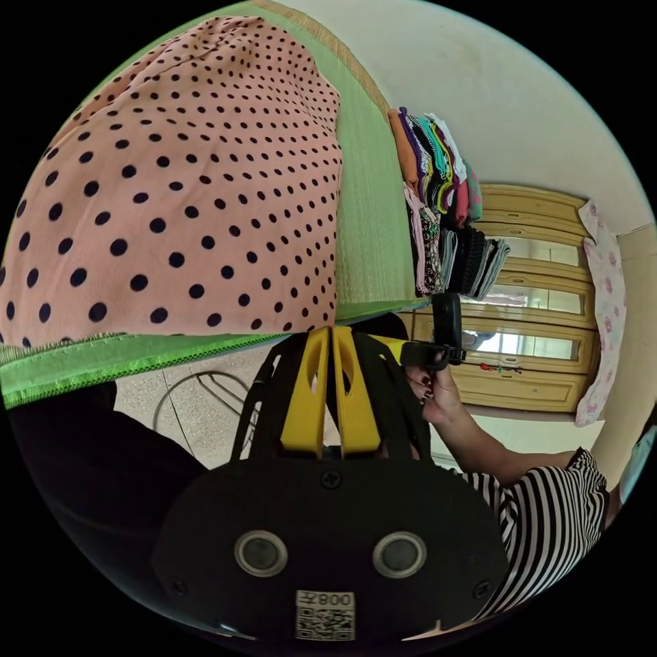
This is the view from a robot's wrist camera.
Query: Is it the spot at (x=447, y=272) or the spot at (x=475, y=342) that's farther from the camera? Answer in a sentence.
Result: The spot at (x=475, y=342) is further away.
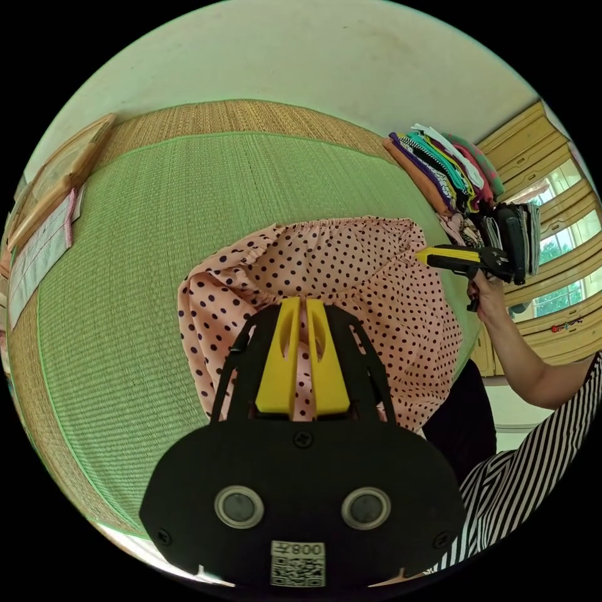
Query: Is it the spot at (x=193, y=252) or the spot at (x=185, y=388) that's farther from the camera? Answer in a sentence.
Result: The spot at (x=193, y=252) is further away.
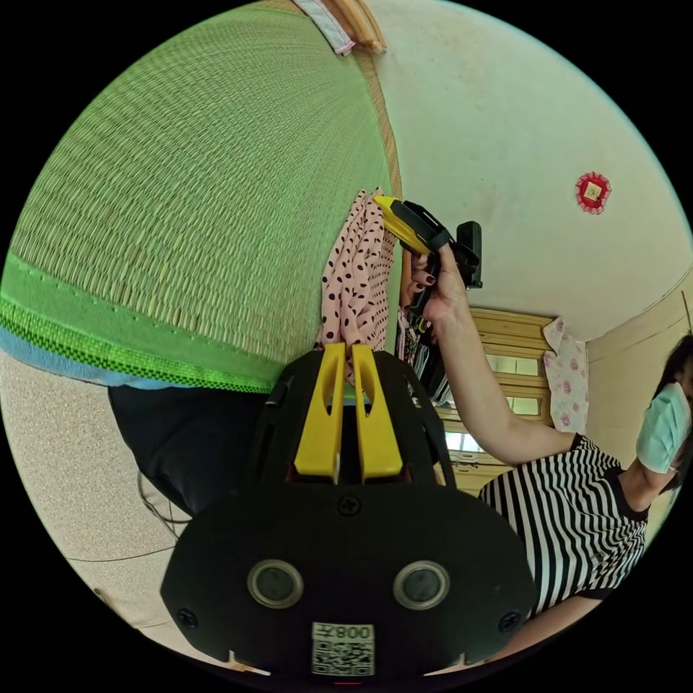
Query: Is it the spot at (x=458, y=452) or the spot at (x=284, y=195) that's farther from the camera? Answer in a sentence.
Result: The spot at (x=458, y=452) is further away.
